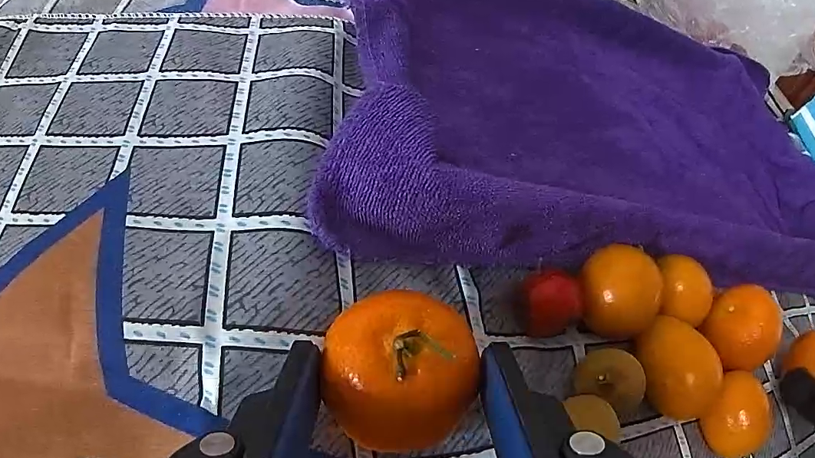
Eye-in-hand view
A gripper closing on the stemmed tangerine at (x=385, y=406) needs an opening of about 3.7 cm.
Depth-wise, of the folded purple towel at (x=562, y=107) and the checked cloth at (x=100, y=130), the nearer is the checked cloth.
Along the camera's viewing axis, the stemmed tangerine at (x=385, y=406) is 9.9 cm out.
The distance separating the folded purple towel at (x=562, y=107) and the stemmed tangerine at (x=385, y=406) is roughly 19.4 cm.
